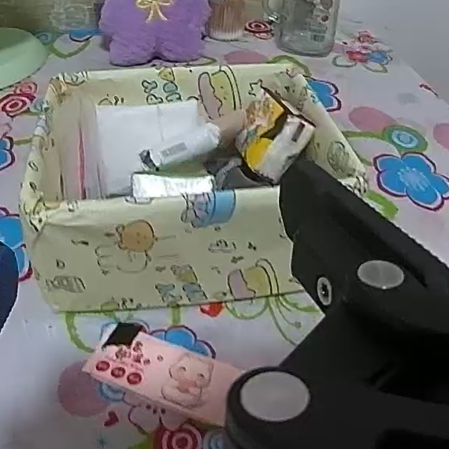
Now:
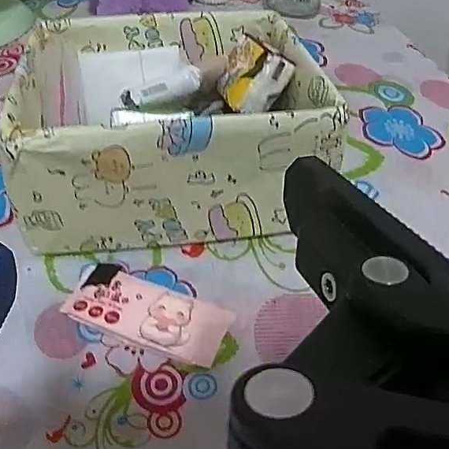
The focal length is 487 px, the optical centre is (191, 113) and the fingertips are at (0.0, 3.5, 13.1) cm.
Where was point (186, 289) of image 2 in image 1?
[205, 349]
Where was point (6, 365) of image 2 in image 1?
[31, 421]
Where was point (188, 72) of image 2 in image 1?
[207, 131]
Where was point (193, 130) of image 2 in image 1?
[216, 204]
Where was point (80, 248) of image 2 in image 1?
[101, 307]
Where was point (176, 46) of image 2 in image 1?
[195, 100]
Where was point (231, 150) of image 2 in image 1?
[253, 222]
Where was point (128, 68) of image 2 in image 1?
[147, 124]
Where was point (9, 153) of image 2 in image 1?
[33, 225]
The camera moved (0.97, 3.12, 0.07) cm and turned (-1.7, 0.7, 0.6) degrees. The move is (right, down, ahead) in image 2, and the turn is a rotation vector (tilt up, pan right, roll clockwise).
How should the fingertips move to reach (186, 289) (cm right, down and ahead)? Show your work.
Match in image 1: (205, 349)
Lens distortion: too large to triangulate
Estimated depth ~ 27.7 cm
Right of the camera ~ -0.3 cm
Down from the camera ~ 10.5 cm
Offset = (right, down, depth) - fingertips = (-0.3, 10.5, 27.7) - (0.0, 3.5, 13.1) = (-0.3, 7.0, 14.6) cm
Would closing now pinch that exact spot? no
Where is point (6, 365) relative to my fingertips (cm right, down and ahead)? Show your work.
Match in image 1: (31, 421)
Lens distortion: too large to triangulate
Estimated depth ~ 22.9 cm
Right of the camera ~ -10.2 cm
Down from the camera ~ 14.0 cm
Offset = (right, down, depth) - fingertips = (-10.2, 14.0, 22.9) - (0.0, 3.5, 13.1) = (-10.2, 10.5, 9.8) cm
Would closing now pinch that exact spot? no
